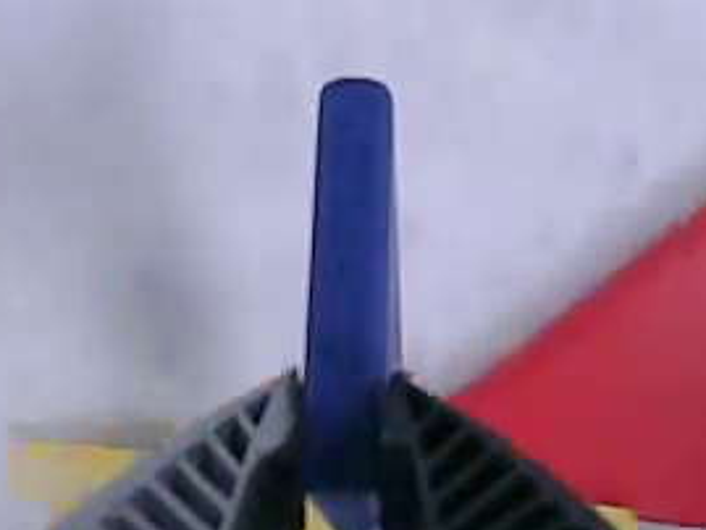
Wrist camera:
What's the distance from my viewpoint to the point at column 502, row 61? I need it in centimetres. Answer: 18.9
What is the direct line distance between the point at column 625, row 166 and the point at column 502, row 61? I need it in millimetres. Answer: 27
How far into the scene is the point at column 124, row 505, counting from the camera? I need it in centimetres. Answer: 10.4
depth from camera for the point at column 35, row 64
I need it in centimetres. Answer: 18.6
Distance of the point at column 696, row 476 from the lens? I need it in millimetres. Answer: 200
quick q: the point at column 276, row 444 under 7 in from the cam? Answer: Yes.
